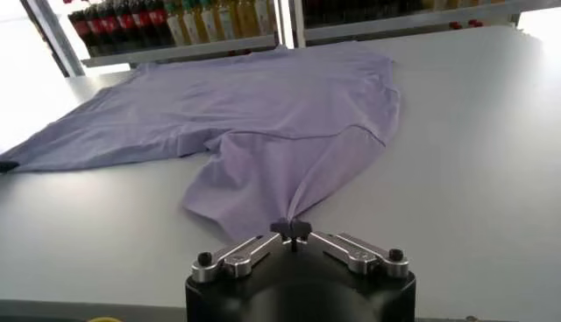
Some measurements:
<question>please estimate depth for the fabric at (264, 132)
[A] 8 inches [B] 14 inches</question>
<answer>B</answer>
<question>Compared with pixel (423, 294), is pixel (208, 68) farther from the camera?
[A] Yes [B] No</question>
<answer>A</answer>
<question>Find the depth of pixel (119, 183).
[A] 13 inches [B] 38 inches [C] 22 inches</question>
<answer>A</answer>
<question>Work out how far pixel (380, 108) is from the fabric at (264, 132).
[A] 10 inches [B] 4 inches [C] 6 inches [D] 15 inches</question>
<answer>C</answer>
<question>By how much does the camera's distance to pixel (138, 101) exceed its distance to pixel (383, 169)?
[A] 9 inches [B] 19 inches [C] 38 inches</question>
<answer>A</answer>
